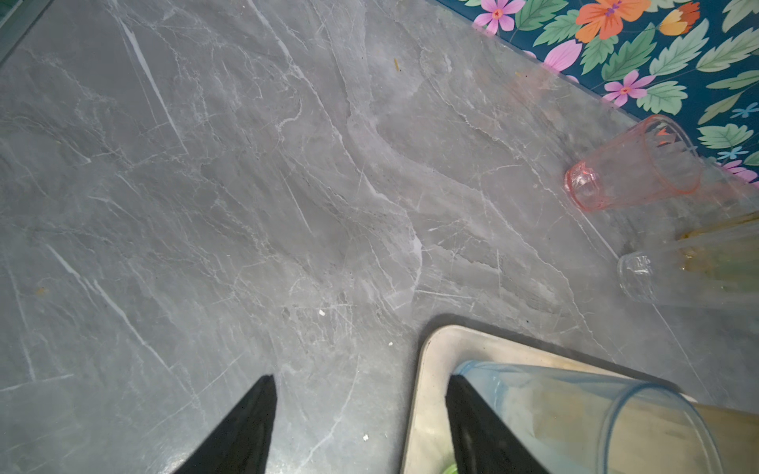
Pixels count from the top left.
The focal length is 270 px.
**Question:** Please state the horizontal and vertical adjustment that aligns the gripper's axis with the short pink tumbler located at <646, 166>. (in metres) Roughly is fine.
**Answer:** right 0.28 metres / up 0.03 metres

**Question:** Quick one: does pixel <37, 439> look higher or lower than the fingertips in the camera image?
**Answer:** lower

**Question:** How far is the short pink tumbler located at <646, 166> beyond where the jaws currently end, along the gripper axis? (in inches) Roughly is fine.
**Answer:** 8 inches

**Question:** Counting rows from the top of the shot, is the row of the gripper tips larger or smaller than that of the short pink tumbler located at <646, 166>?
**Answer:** larger

